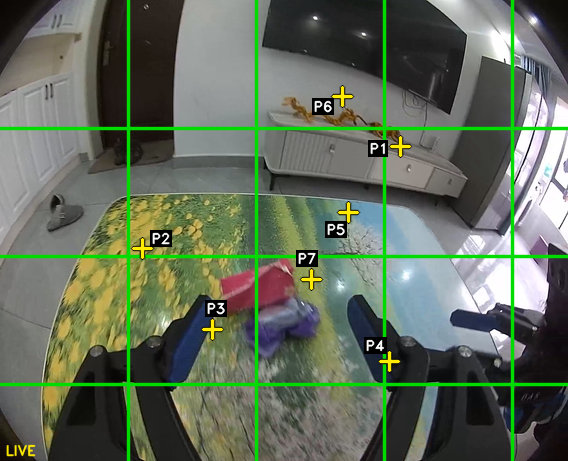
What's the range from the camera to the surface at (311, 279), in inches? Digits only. 9.4
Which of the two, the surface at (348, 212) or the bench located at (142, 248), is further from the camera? surface at (348, 212)
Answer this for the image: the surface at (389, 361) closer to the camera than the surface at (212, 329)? yes
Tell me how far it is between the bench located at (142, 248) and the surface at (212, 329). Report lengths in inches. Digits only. 5.4
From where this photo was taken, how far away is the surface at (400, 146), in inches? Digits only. 48.0
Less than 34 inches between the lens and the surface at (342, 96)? no
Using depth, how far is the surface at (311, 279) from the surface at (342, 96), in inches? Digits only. 53.7
